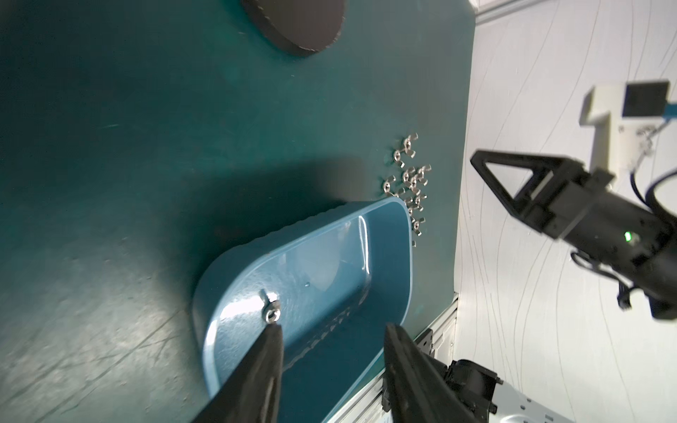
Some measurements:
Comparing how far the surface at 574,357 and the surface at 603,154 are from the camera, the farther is the surface at 574,357.
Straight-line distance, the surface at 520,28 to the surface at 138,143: 79.6 cm.
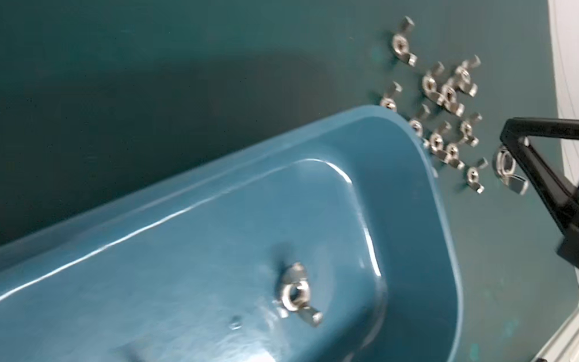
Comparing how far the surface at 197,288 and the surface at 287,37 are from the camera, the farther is the surface at 287,37.
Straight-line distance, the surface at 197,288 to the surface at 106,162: 6.9 cm.
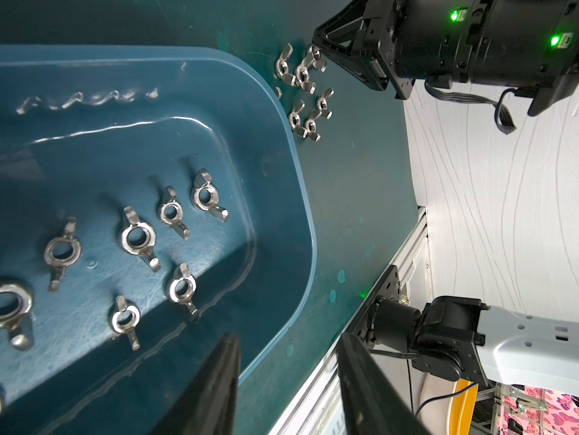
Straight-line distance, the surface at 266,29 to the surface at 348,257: 26.4 cm.
